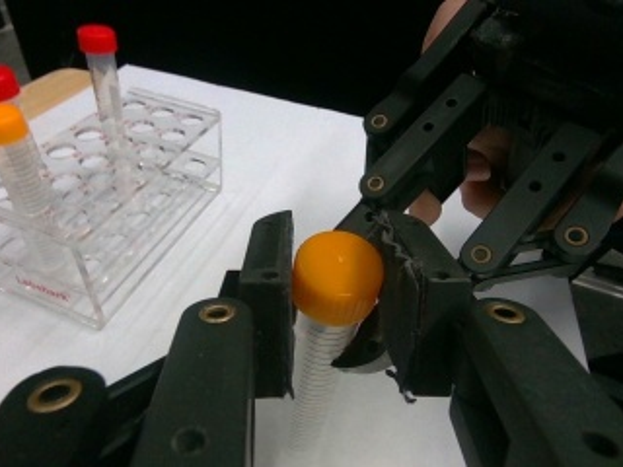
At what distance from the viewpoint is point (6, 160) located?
0.19 m

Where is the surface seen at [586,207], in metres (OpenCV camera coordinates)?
(0.069, -0.007, 0.109)

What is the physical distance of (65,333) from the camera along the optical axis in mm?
239

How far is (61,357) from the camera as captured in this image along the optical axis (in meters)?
0.23

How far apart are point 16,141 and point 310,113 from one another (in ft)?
1.09

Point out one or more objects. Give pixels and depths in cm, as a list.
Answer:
- orange cap (335, 279): 8.2 cm
- orange-capped tube (0, 125): 18.0 cm

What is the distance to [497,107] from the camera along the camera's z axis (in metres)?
0.14

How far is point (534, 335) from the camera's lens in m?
0.07

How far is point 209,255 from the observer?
29.8cm

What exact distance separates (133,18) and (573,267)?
1.33 metres

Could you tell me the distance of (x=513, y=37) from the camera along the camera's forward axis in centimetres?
12.8

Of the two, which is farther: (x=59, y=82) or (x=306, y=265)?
(x=59, y=82)

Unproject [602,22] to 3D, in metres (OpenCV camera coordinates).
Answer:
(0.075, -0.055, 0.112)

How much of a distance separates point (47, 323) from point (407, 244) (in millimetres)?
241

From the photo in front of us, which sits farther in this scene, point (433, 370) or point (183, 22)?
point (183, 22)

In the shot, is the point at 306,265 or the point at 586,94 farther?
the point at 586,94

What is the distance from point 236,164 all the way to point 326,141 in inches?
3.99

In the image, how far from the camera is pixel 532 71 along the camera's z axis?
12.4 cm
